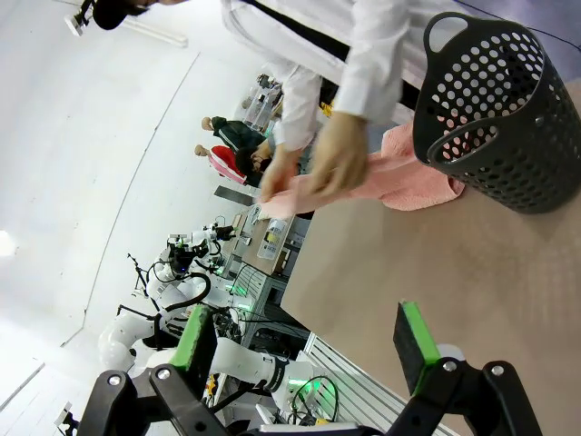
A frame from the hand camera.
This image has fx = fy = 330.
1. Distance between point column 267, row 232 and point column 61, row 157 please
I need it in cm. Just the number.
281
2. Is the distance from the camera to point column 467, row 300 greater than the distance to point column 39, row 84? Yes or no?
no
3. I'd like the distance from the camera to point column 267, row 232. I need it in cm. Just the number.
229
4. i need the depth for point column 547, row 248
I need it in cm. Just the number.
37
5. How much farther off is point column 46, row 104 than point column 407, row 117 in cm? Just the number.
222
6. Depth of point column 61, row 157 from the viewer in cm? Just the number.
314
